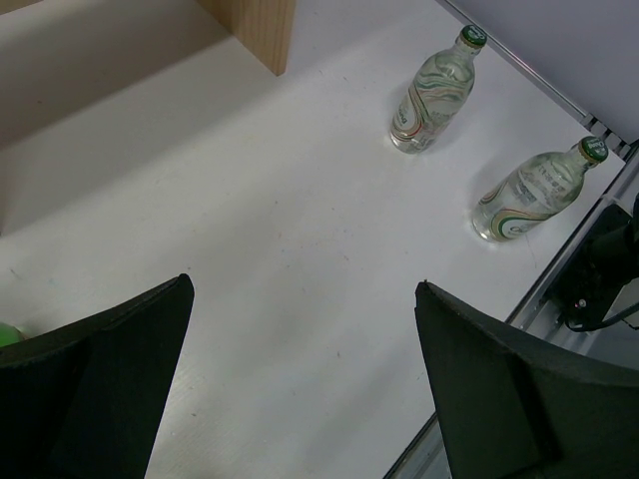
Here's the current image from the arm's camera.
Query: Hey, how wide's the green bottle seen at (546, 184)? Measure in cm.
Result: 6
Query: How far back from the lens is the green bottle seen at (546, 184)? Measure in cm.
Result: 39
